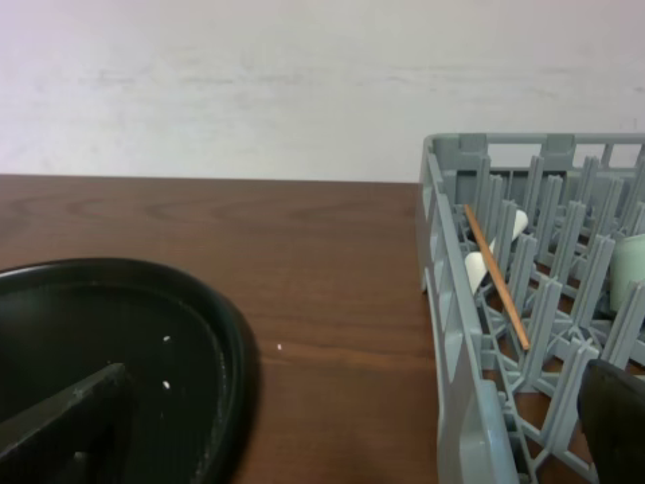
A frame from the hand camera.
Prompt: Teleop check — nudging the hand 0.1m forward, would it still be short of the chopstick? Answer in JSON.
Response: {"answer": true}

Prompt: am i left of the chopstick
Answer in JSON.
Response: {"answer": true}

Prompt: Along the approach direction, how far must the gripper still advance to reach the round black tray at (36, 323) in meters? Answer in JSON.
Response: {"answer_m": 0.231}

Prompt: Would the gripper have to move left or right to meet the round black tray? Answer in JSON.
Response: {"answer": "left"}

